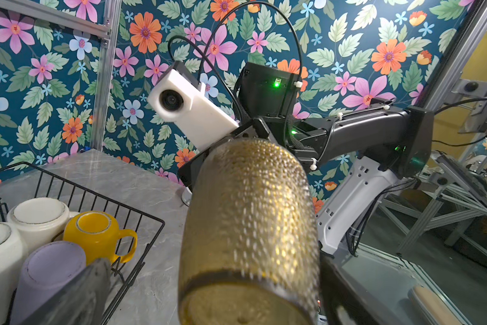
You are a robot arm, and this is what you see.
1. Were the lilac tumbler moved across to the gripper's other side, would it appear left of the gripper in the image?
No.
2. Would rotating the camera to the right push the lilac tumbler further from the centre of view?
Yes.
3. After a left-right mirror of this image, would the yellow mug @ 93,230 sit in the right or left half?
Right.
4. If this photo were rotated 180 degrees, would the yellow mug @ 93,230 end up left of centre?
No.
